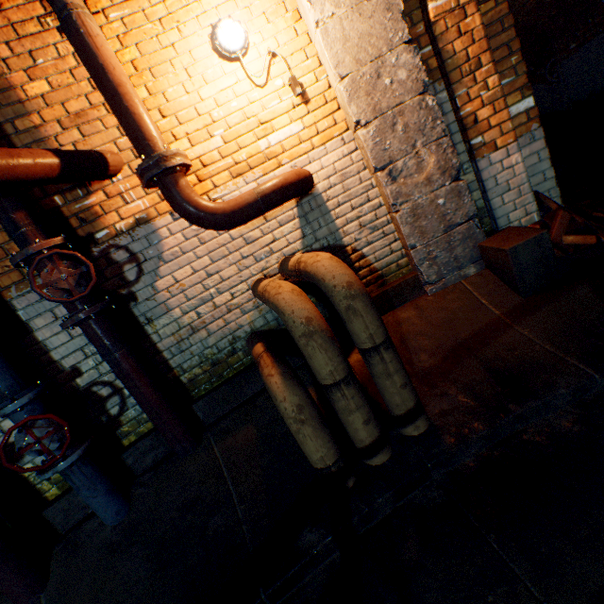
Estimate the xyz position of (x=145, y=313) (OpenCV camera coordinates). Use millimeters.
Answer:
(-1338, 101, 2588)

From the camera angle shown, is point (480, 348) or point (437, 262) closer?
point (480, 348)

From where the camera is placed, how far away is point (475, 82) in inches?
98.7

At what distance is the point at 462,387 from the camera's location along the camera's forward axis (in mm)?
2135

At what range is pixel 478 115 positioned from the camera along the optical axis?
258cm

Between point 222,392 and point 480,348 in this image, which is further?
point 222,392

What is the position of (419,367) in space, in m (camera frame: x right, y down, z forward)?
(0.96, 0.53, 2.46)

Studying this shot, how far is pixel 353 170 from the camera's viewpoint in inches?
110

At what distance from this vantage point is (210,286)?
2738 mm

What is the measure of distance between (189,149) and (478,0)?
257 cm

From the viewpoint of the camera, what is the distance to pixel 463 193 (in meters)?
2.69

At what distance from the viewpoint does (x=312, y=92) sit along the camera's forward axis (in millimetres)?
2609

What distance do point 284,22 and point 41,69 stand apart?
1878 millimetres

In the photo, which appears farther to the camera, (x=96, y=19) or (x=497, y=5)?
(x=497, y=5)

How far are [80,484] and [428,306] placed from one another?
311 cm

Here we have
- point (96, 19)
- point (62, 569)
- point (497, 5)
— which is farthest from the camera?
point (497, 5)

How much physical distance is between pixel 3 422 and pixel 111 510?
102cm

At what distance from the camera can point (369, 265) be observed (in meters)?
3.01

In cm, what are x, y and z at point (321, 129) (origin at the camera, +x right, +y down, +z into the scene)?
(17, -153, 269)

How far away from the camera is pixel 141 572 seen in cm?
197

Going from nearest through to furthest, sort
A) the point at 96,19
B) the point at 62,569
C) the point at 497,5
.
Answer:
1. the point at 62,569
2. the point at 96,19
3. the point at 497,5

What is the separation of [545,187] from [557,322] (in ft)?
4.72

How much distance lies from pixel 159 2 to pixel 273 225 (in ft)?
6.13
